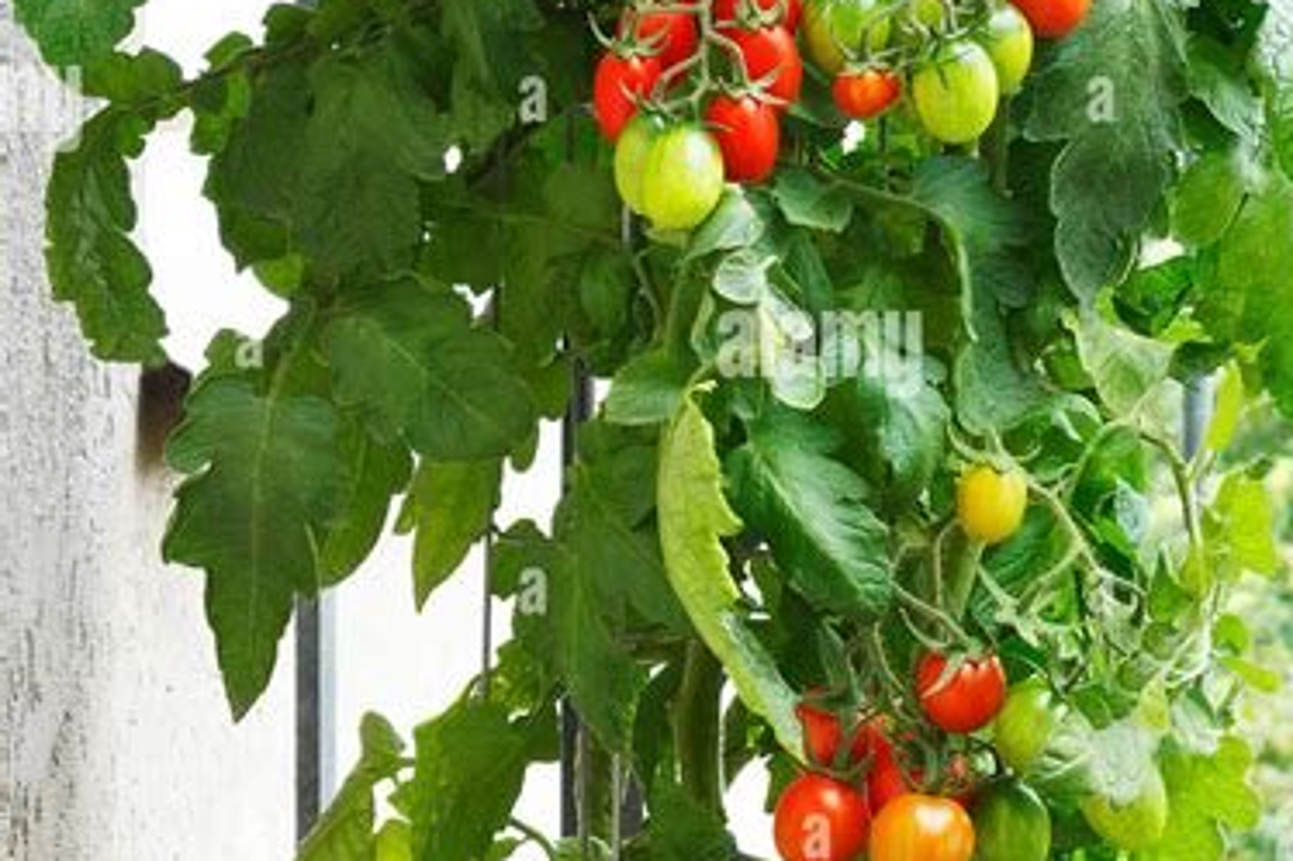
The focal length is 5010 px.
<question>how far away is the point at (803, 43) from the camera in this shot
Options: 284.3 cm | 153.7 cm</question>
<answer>153.7 cm</answer>
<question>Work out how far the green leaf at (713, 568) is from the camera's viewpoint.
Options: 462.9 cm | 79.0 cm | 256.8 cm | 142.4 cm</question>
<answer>142.4 cm</answer>
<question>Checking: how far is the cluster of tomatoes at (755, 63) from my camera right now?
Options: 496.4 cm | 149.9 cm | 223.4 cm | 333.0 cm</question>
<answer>149.9 cm</answer>
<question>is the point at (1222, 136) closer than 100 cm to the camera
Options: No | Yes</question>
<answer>No</answer>
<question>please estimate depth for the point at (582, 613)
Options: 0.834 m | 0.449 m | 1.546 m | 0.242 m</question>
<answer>1.546 m</answer>
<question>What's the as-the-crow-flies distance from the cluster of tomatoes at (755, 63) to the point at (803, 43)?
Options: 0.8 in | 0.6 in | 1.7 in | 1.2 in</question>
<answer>1.7 in</answer>
